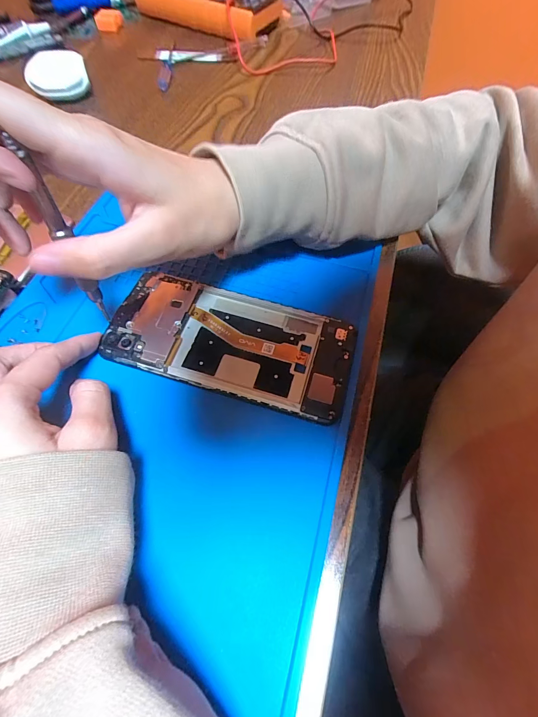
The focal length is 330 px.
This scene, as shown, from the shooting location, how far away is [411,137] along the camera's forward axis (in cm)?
22.5

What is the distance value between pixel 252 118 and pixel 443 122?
0.194m

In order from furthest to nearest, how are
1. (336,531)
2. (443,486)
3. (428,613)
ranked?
(443,486) → (428,613) → (336,531)

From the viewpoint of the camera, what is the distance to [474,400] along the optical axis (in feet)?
0.972

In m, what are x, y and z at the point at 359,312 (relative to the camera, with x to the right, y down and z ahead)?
(0.063, -0.032, 0.229)

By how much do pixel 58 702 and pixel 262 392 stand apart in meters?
0.136

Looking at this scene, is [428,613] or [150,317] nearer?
[150,317]

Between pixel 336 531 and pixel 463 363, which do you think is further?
pixel 463 363

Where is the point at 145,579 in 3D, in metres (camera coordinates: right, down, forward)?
(-0.055, 0.099, 0.148)

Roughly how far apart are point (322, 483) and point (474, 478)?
18.7 cm

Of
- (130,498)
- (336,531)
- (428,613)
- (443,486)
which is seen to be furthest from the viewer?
(443,486)

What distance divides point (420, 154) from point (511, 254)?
4.88 inches

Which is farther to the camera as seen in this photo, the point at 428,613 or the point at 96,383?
the point at 428,613

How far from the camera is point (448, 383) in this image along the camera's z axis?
1.051 ft

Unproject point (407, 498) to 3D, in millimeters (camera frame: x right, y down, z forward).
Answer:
(137, 139, 328)

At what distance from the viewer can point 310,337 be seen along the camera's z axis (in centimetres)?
21.1

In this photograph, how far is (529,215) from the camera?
0.248 meters

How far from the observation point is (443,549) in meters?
0.284

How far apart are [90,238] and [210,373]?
0.304 feet

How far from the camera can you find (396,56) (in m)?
0.421

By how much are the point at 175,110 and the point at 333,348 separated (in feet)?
1.031

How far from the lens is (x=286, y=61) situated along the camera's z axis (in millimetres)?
397

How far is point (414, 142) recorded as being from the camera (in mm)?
224
